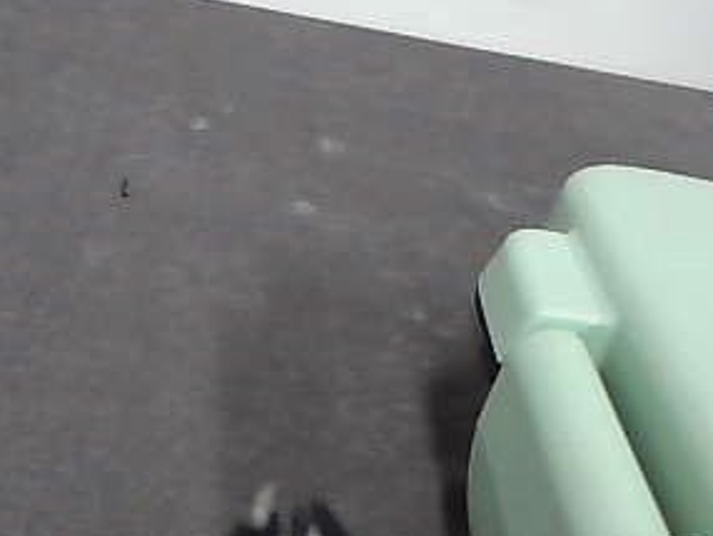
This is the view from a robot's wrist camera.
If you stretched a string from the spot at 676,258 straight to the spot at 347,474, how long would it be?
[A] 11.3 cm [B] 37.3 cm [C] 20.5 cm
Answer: [A]
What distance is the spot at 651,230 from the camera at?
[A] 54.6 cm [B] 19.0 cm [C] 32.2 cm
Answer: [C]
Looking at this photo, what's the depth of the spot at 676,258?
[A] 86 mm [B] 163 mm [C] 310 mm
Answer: [C]
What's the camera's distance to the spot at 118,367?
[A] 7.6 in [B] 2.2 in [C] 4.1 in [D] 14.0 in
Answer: [D]
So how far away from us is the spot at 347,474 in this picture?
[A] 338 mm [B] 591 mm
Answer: [A]
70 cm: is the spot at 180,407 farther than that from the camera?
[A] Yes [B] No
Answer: [B]
